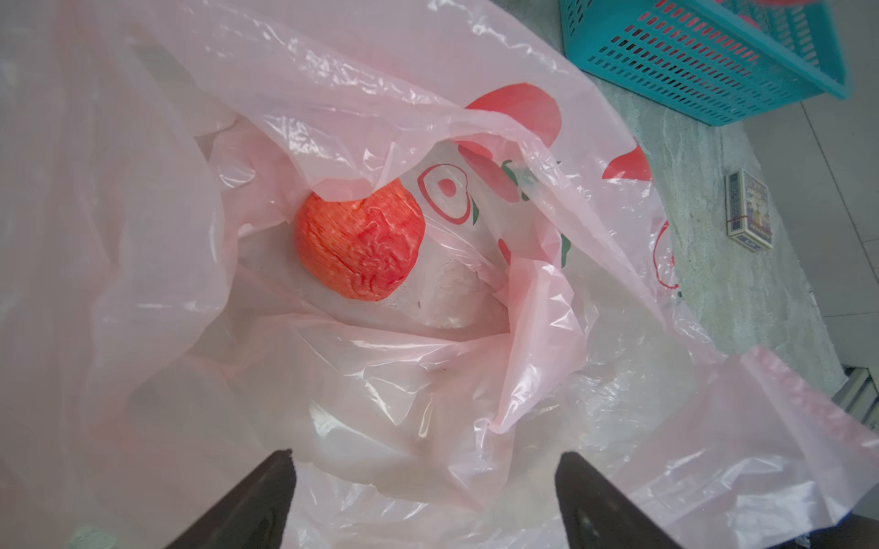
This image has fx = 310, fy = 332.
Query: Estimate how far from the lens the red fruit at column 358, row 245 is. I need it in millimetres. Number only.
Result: 154
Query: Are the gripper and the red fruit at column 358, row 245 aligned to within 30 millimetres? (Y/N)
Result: N
